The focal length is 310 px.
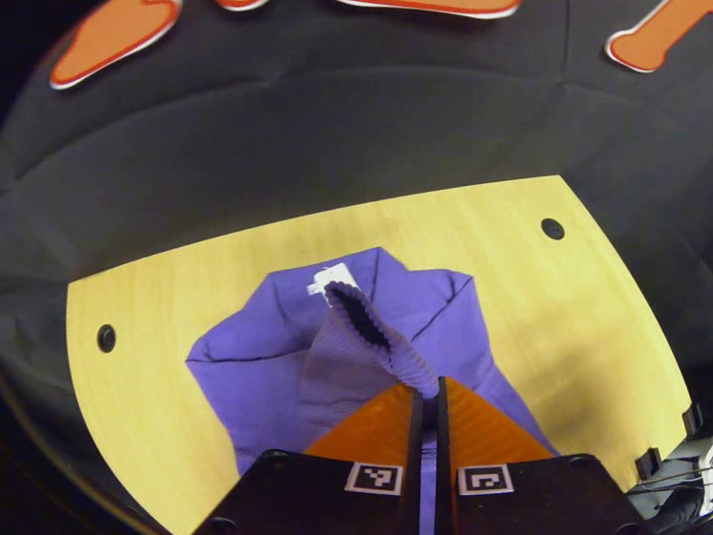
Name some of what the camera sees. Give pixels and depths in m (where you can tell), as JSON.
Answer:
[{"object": "purple garment", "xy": [251, 370], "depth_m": 0.400}, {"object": "white neck tag", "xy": [332, 277]}, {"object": "light wooden table", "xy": [580, 332], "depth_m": 0.413}]

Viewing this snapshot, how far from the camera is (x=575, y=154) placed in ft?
1.522

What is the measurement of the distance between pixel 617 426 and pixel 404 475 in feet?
1.817

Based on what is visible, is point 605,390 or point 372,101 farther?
point 605,390

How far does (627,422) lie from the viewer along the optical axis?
0.313 m

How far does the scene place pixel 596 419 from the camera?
1.083ft

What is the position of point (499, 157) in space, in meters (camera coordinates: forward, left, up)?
(0.448, -0.234, 0.215)

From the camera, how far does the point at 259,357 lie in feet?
1.347

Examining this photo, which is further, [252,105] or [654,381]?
[654,381]

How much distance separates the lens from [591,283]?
46.0 cm

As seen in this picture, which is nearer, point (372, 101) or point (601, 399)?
point (372, 101)

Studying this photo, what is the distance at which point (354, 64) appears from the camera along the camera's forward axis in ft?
0.673

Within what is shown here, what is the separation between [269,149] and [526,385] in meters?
0.499

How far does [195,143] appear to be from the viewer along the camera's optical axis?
25.7 centimetres

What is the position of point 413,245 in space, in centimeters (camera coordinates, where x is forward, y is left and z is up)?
(50.6, -9.5, 4.2)

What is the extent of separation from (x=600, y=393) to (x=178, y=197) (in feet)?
2.369

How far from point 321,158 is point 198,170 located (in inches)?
5.97

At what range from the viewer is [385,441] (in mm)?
89
